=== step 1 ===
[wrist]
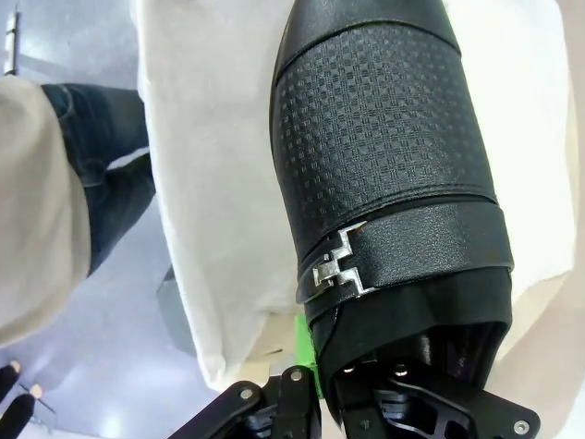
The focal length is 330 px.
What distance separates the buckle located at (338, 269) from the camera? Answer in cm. Around 9.9 cm.
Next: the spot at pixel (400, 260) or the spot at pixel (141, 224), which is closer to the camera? The spot at pixel (400, 260).
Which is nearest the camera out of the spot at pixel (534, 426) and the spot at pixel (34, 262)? The spot at pixel (534, 426).
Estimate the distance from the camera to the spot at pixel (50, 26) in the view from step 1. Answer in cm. Around 85.5 cm.
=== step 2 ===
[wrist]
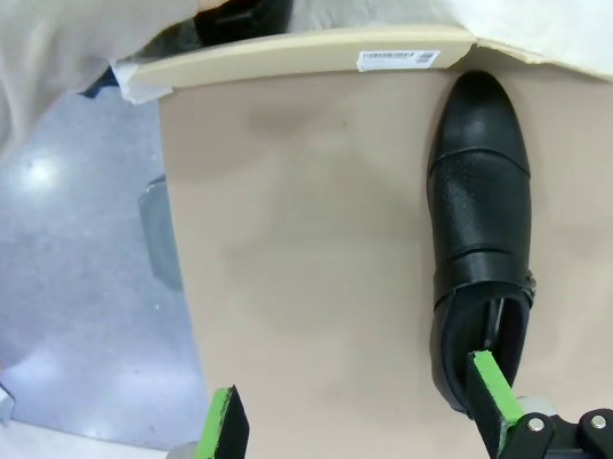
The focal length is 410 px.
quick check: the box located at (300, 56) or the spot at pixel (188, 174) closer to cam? The box located at (300, 56).
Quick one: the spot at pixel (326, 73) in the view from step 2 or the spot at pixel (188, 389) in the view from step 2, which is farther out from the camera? The spot at pixel (188, 389) in the view from step 2.
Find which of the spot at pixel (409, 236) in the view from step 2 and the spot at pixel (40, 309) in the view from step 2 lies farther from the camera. The spot at pixel (40, 309) in the view from step 2.
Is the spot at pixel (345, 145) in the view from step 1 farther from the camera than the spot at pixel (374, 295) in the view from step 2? Nope.
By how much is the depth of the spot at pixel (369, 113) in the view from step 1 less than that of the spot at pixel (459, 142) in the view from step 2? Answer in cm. 18.6 cm.
